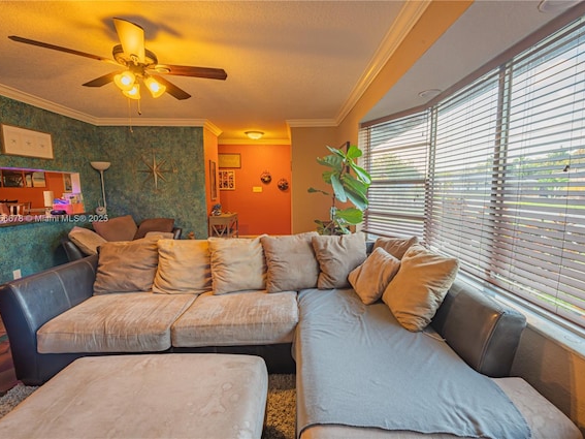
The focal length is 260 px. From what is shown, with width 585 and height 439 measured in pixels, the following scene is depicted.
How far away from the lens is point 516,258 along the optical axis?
1.44 meters

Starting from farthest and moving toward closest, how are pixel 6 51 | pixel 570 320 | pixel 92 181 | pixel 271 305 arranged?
pixel 92 181, pixel 6 51, pixel 271 305, pixel 570 320

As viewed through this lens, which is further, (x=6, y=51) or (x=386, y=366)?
(x=6, y=51)

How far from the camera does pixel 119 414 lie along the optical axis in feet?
3.28

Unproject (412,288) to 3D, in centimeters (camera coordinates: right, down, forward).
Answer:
(72, 41, 151)

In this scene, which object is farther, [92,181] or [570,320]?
[92,181]

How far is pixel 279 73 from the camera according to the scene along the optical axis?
2.62 meters

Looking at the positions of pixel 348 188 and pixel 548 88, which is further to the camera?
pixel 348 188

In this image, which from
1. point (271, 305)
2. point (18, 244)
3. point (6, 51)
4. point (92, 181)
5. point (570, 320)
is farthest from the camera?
point (92, 181)

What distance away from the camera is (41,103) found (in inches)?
138

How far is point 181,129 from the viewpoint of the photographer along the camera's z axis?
457 cm

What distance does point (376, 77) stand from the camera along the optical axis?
2.46 meters

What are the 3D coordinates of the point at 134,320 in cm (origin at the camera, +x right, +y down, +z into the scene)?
(-101, 65, 173)

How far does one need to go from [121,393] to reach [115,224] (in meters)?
3.50

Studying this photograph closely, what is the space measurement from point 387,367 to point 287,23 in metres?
2.21

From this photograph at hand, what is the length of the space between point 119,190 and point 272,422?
4573 mm

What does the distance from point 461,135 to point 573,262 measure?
127 cm

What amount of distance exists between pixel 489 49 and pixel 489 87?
1.00ft

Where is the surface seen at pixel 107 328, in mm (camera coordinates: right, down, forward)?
(-1152, 687, 1690)

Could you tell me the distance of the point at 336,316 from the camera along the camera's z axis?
165 cm

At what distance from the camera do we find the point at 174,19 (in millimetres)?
1823

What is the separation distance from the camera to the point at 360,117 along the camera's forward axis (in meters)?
3.09

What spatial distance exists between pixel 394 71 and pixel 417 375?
6.85 ft
